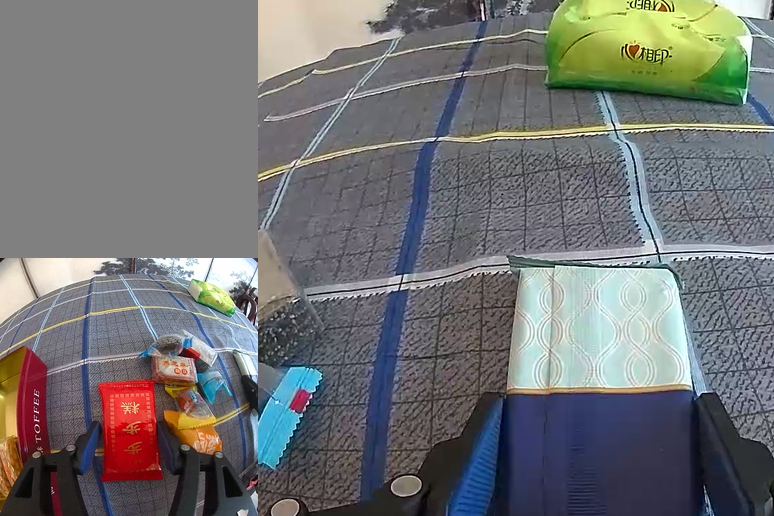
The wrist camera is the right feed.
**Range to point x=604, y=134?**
Its depth is about 229 millimetres.

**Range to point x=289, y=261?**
Its depth is about 195 millimetres.

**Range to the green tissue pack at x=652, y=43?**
Its depth is about 234 millimetres.

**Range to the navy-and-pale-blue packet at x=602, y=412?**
Its depth is about 105 millimetres.

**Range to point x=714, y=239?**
Its depth is about 163 millimetres.

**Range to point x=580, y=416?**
Its depth is about 105 millimetres.

